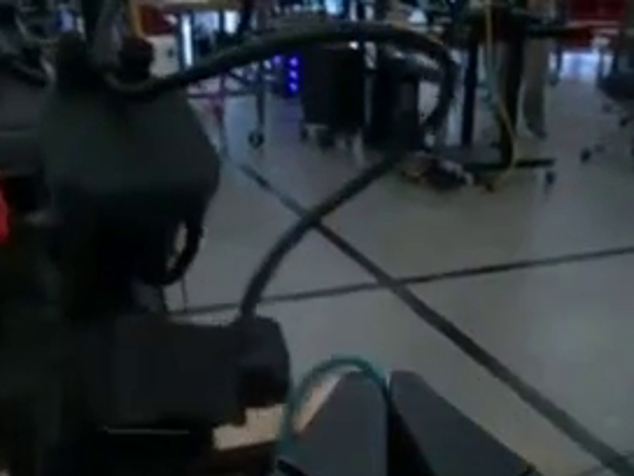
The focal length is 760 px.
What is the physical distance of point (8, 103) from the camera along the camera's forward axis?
14.82 inches

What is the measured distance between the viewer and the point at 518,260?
3.37 meters

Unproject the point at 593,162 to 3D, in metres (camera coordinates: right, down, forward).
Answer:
(1.801, -0.489, 5.014)

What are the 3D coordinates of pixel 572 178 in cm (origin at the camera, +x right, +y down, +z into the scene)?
(154.2, -35.5, 464.1)

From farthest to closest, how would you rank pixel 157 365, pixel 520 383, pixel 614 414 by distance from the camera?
pixel 520 383 → pixel 614 414 → pixel 157 365

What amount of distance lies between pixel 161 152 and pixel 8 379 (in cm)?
11.2

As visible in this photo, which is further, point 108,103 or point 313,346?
point 313,346

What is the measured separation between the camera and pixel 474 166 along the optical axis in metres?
4.57

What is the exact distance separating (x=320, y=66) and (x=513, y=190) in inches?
64.47

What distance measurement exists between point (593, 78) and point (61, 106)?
19.001 ft

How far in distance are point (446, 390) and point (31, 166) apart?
6.990 ft

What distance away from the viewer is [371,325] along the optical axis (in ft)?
9.09

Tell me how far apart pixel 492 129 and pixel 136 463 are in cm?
476.1

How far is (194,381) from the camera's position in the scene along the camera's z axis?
24.2 centimetres

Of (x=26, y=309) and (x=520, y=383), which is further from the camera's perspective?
(x=520, y=383)

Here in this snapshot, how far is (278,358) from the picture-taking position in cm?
25.9

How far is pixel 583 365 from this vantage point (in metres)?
2.46

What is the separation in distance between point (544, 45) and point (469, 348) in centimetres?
273.6

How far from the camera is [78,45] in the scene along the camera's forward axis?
279 millimetres

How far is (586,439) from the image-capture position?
81.00 inches

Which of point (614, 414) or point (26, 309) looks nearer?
point (26, 309)

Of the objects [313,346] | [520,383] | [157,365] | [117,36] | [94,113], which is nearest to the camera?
[157,365]

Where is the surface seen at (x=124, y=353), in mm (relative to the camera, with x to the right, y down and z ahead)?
(-61, 37, 238)
